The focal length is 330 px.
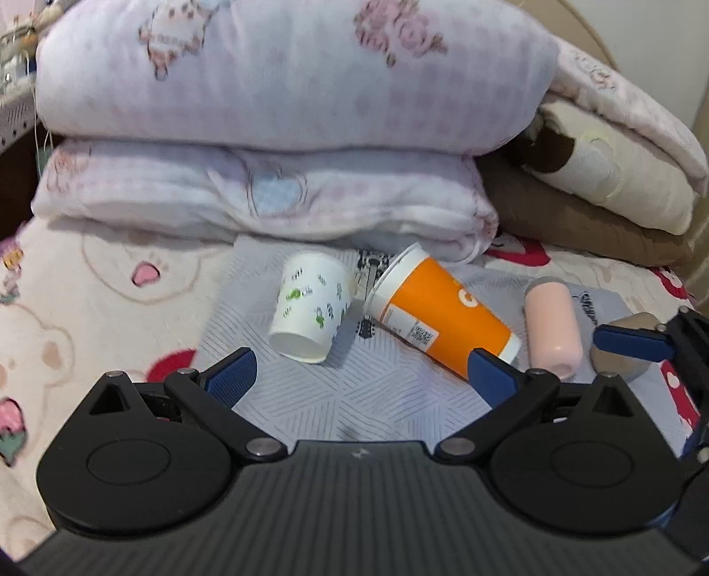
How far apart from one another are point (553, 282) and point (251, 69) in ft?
1.28

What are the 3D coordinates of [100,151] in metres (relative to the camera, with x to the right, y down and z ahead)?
(-0.309, -0.147, 0.286)

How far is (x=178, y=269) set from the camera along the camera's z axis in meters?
0.36

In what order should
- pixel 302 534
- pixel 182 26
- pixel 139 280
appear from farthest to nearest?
pixel 139 280 → pixel 182 26 → pixel 302 534

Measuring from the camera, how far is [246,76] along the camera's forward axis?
0.824ft

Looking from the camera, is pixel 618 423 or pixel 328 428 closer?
pixel 618 423

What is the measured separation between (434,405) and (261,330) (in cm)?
17.6

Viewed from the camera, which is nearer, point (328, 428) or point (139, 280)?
point (328, 428)

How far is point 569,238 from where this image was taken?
504 mm

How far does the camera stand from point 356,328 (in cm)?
32.7

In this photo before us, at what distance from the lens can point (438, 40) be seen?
9.36 inches

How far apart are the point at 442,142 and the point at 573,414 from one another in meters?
0.32

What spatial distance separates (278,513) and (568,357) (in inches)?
12.92

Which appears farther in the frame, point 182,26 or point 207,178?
point 207,178

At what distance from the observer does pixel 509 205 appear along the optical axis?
1.536 ft

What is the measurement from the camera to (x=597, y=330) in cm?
17.0

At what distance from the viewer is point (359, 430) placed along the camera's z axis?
0.25m

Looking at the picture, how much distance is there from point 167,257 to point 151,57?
9.47 inches

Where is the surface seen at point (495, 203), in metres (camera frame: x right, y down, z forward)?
(0.210, -0.109, 0.466)

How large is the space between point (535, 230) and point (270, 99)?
0.46 m

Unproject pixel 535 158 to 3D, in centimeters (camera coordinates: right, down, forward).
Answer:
(27.8, -18.1, 44.2)

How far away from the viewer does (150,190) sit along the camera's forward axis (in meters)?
0.31

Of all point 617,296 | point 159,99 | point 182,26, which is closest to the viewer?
point 182,26
